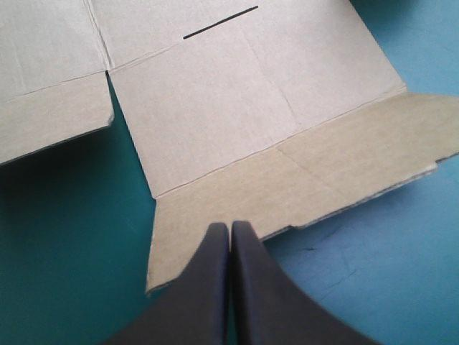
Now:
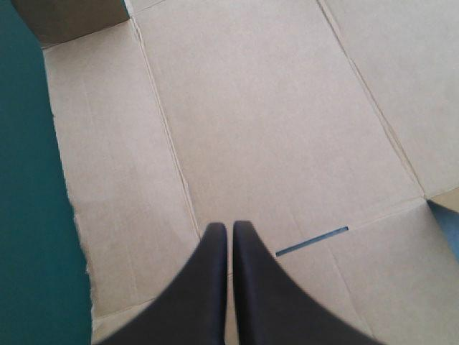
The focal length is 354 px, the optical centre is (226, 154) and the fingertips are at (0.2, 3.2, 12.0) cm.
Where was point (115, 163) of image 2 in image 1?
out of view
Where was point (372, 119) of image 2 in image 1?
out of view
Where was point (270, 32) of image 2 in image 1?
out of view
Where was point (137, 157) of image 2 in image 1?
out of view
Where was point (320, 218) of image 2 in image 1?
[231, 1]
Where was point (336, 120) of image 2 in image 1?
out of view
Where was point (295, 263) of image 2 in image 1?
[204, 42]
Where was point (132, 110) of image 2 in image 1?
out of view
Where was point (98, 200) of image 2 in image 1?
out of view
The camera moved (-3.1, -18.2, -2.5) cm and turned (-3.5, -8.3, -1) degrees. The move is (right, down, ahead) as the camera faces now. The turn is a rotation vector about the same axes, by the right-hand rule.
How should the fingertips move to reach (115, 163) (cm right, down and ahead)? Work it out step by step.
Match in image 1: out of view, so can't triangulate
Depth ≈ 33.3 cm
Right of the camera = (x - centre x) * depth / focal length = (115 - 226) * 33.3 / 354 = -10.4 cm
Down from the camera = (y - centre y) * depth / focal length = (163 - 154) * 33.3 / 354 = 0.8 cm
From the fingertips = (right, down, depth) - fingertips = (-10.4, 0.8, 33.3) - (0.2, 3.2, 12.0) = (-10.6, -2.4, 21.3) cm
Between the fingers? no
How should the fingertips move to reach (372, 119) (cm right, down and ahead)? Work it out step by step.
Match in image 1: out of view, so can't triangulate
Depth ≈ 29.0 cm
Right of the camera ≈ 11.8 cm
Down from the camera ≈ -2.8 cm
From the fingertips = (right, down, depth) - fingertips = (11.8, -2.8, 29.0) - (0.2, 3.2, 12.0) = (11.6, -6.0, 17.0) cm
Between the fingers? no
